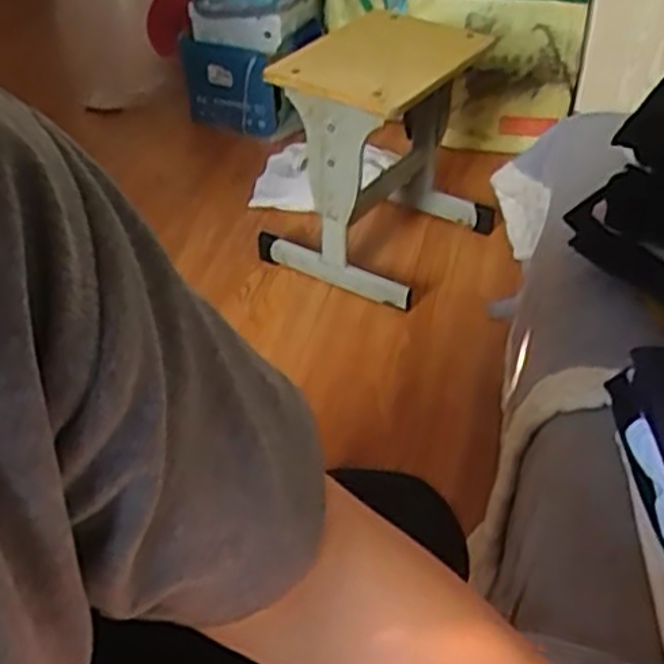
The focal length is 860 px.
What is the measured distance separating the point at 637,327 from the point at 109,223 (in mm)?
618

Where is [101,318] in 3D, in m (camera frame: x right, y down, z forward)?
(-0.063, -0.004, 0.237)

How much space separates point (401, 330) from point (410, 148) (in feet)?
1.389

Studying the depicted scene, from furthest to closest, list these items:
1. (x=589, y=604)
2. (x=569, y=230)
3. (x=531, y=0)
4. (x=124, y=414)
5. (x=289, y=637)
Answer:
(x=531, y=0) > (x=569, y=230) > (x=589, y=604) > (x=289, y=637) > (x=124, y=414)

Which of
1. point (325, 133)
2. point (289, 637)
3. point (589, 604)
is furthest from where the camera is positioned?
point (325, 133)

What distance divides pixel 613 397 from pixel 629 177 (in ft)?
0.628

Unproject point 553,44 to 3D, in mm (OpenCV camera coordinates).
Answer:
(437, -568, 1658)

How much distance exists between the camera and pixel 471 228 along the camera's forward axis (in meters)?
1.664

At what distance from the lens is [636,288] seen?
76.7cm

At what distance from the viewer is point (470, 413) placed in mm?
1383

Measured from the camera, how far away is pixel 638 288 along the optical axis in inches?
30.05

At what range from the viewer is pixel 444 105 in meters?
1.566

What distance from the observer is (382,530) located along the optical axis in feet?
1.254

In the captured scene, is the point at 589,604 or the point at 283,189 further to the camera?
the point at 283,189

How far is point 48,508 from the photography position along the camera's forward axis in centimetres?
23.8

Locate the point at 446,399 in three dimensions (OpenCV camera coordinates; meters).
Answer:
(0.187, 0.110, 1.404)

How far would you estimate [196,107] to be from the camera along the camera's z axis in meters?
2.007

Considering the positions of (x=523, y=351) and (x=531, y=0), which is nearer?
(x=523, y=351)

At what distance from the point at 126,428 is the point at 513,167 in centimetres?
112.9

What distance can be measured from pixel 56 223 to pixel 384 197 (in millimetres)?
1570

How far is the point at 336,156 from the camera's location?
4.464 feet

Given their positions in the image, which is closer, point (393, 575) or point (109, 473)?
point (109, 473)

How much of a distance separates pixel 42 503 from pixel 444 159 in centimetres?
179.9
